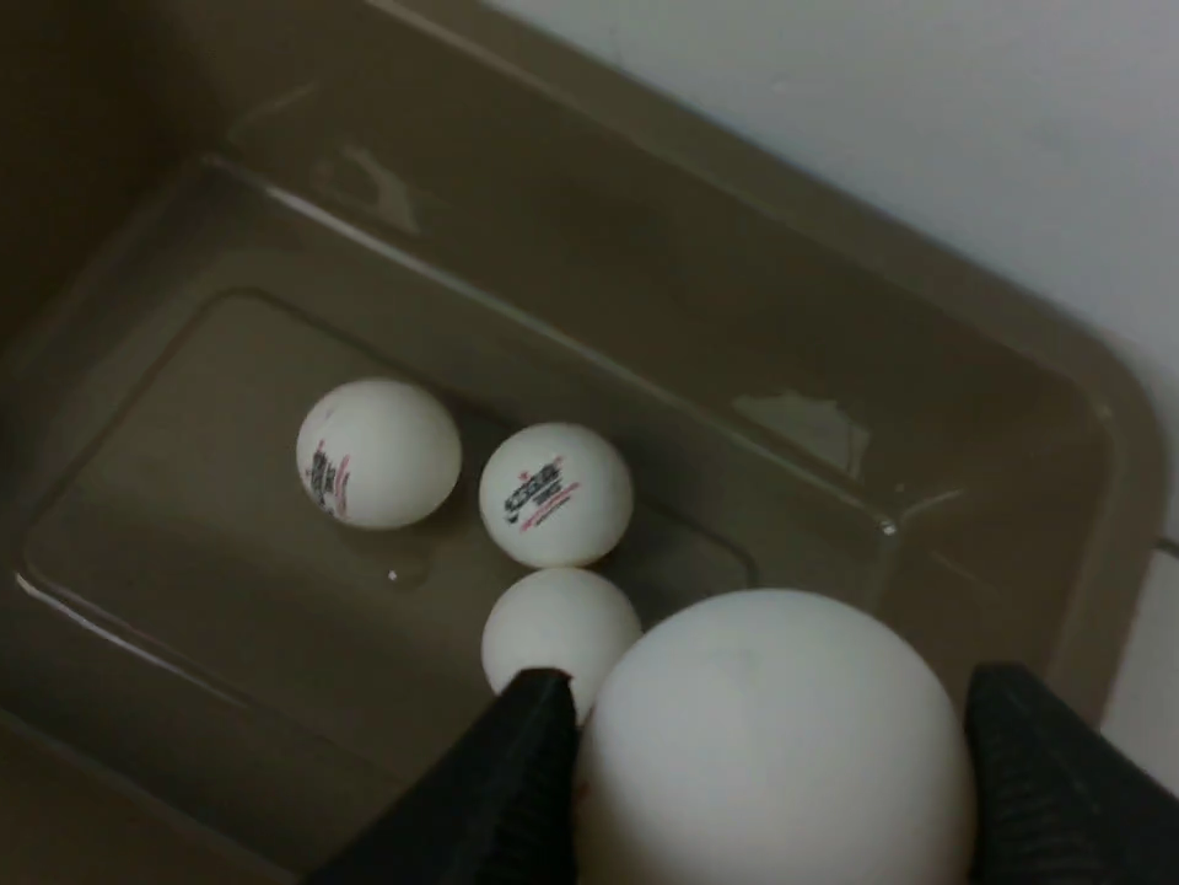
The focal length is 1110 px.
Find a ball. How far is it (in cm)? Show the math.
Pixel: (377, 434)
Opposite edges: (296, 454), (461, 454)
Span in pixels = 461 - 296 = 165 px
Physical span ~ 3.9 cm
Depth = focal length * physical span / span in pixels = 1110 * 3.9 / 165 = 26.2 cm
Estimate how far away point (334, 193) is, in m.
0.328
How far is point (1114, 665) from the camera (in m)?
0.239
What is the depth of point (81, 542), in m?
0.287
